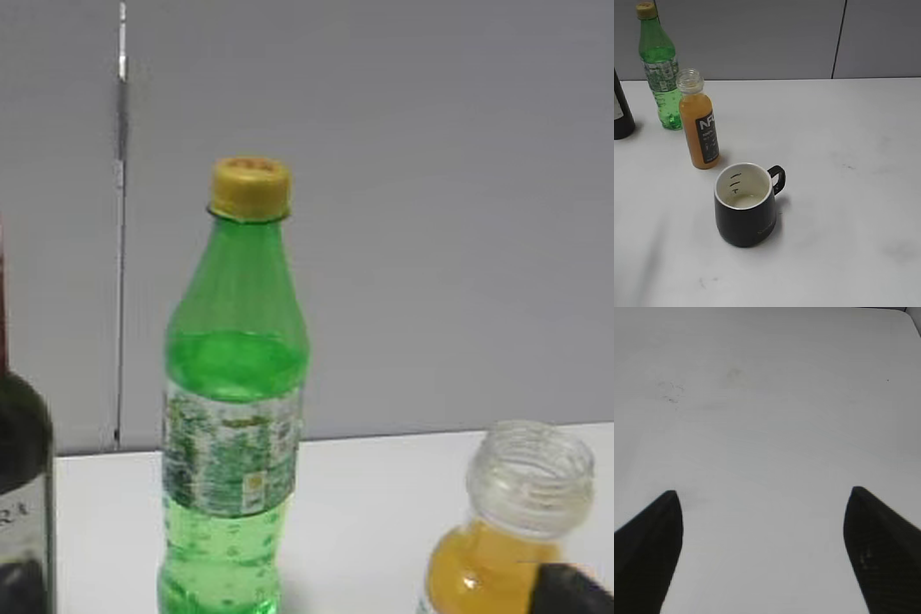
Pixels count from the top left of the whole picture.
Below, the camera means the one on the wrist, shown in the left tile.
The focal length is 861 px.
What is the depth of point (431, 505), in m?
0.573
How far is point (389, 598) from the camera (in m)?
0.493
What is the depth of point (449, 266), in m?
0.594
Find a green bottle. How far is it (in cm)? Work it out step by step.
Pixel: (235, 424)
Edge pixels: (165, 411), (301, 415)
Span in pixels = √((301 − 165)² + (415 − 411)²) = 136 px
Physical span ≈ 5.9 cm
Depth = focal length × physical span / span in pixels = 861 × 5.9 / 136 = 37.4 cm
